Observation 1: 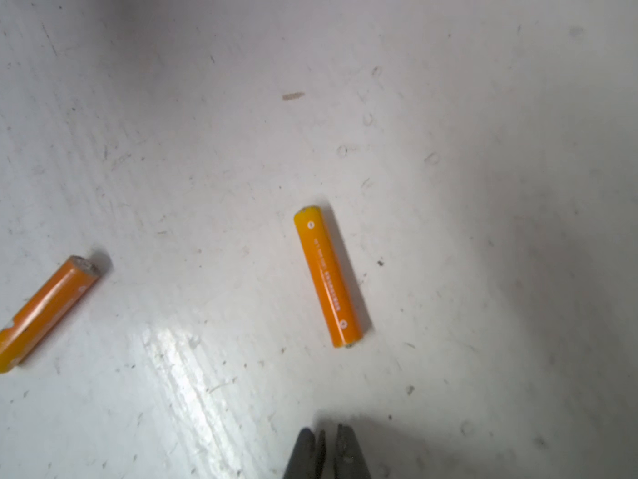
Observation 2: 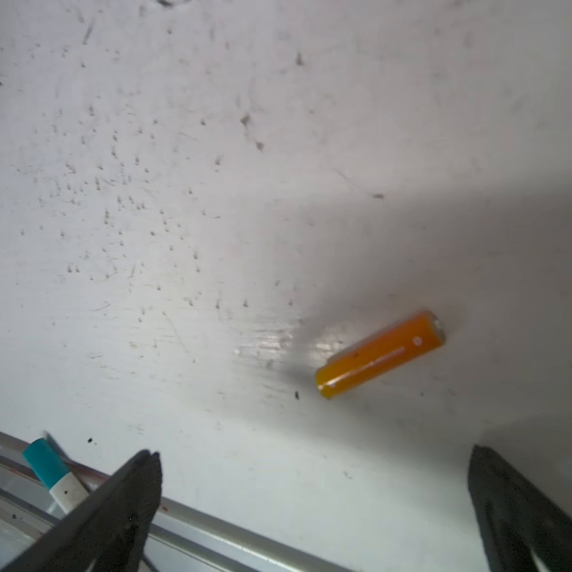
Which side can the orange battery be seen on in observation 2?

Right.

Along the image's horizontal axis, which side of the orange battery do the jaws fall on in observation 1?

Right.

